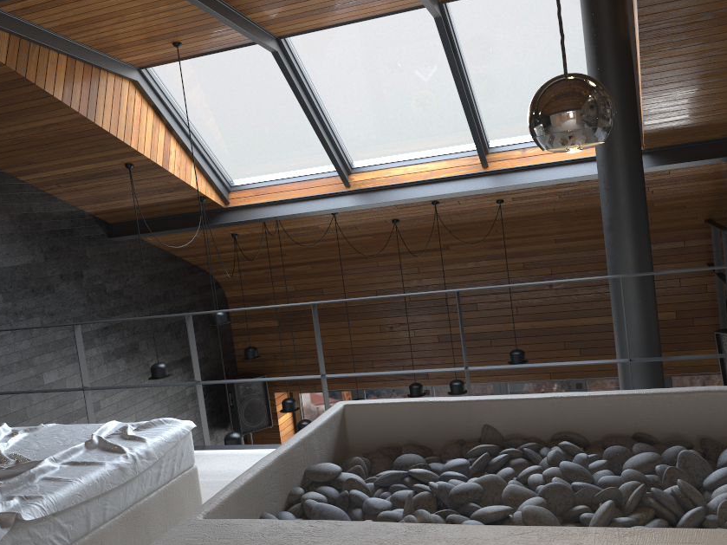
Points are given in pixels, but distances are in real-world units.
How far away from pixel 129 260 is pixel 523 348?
15.1ft

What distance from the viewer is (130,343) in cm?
825

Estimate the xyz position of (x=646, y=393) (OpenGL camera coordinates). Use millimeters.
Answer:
(1121, -480, -3042)

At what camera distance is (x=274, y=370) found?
33.3 ft

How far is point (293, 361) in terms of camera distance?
1005 cm

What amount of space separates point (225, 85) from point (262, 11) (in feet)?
4.20

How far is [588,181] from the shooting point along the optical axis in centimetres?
700

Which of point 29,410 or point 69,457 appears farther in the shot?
point 29,410

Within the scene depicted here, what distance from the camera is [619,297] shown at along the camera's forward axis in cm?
493

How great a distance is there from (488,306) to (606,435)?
605cm

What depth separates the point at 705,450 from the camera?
9.37 feet

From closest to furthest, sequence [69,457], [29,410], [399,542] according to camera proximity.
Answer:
1. [399,542]
2. [69,457]
3. [29,410]

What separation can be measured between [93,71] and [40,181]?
5.12 feet

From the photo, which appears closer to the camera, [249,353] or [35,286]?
[35,286]

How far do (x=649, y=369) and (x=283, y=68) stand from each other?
3536 mm

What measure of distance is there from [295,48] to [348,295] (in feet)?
13.4

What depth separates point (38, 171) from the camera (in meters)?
6.80

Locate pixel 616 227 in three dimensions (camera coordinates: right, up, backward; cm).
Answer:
(160, 29, -488)

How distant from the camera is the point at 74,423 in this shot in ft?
24.1

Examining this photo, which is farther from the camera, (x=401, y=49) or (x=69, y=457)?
(x=401, y=49)

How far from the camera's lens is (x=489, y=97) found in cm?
641

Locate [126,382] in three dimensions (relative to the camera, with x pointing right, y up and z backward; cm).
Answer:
(-251, -116, -812)

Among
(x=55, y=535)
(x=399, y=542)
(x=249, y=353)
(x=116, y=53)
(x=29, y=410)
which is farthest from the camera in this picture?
(x=249, y=353)
